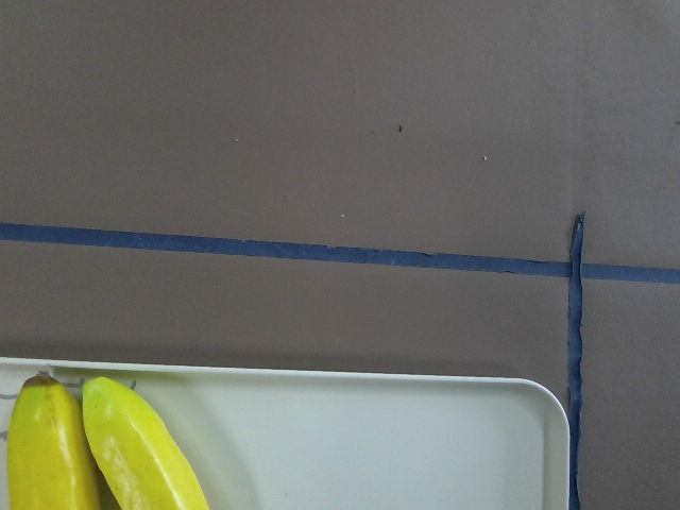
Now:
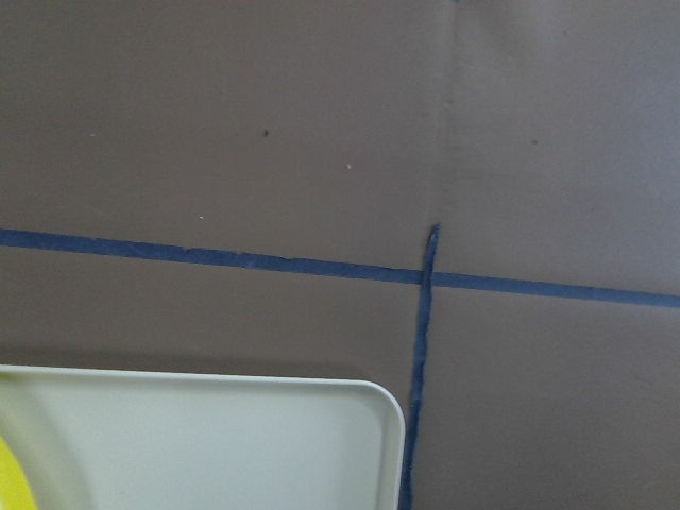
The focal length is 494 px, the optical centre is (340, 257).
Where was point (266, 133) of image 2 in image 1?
[401, 130]
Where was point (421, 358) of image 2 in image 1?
[576, 355]
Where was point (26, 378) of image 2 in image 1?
[189, 379]
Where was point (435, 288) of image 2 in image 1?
[585, 280]
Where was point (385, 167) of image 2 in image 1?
[523, 156]
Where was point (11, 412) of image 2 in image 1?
[176, 413]
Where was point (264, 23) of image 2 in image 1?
[393, 25]
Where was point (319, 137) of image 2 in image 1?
[454, 131]
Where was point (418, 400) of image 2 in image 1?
[577, 399]
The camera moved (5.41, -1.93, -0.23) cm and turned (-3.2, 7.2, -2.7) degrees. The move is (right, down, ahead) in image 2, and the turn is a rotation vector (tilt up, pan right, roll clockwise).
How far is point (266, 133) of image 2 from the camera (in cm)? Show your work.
Match in image 1: (401, 130)
Lens distortion: small
With the camera's turn undone = (401, 130) rotated by (3.2, -7.2, 2.7) degrees = (346, 103)
Parallax in x = 346 - 266 = 80 px
Pixels from centre = 346 - 340 = 6 px
Depth = (focal length × move right - pixels from centre × move ahead) / parallax = (494 × 5.41 - 6 × (-0.23)) / 80 = (2672.54 - (-1.38)) / 80 = 2673.92 / 80 = 33.4 cm
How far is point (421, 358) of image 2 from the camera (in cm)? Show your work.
Match in image 1: (576, 355)
Lens distortion: small
With the camera's turn undone = (576, 355) rotated by (3.2, -7.2, 2.7) degrees = (498, 331)
Parallax in x = 498 - 421 = 77 px
Pixels from centre = 498 - 340 = 158 px
Depth = (focal length × move right - pixels from centre × move ahead) / parallax = (494 × 5.41 - 158 × (-0.23)) / 77 = (2672.54 - (-36.34)) / 77 = 2708.88 / 77 = 35.2 cm
